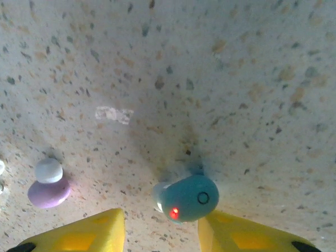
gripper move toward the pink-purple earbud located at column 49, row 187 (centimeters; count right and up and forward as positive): [-5.2, 0.7, 1.3]
